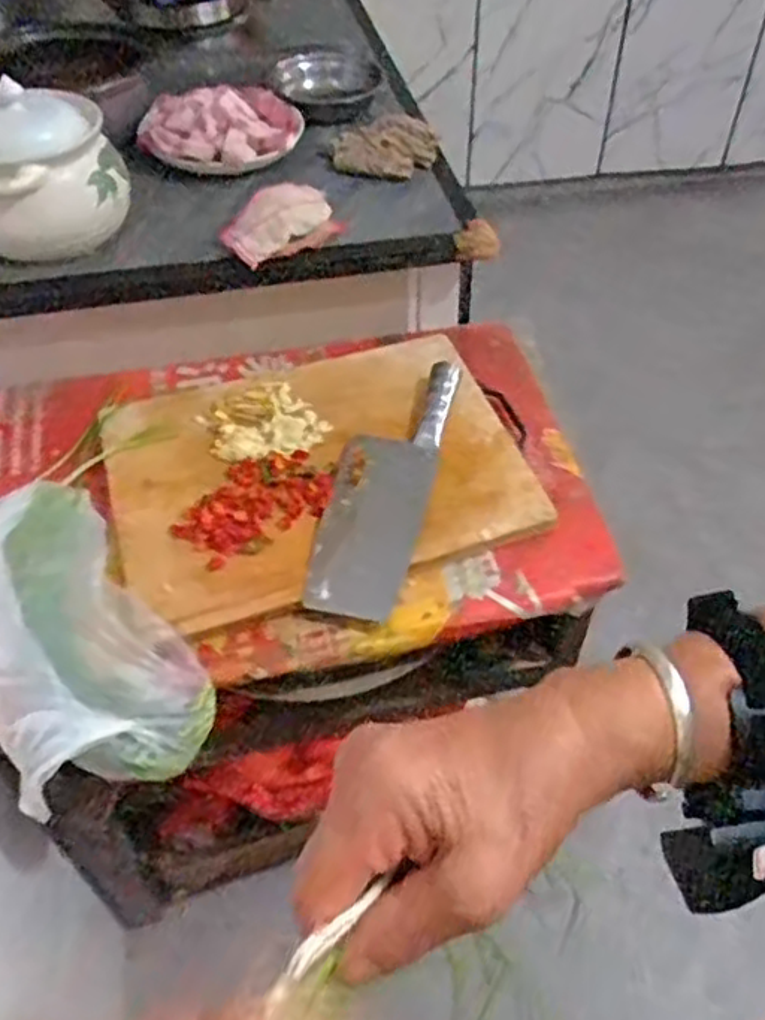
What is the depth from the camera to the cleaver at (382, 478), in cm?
83.9
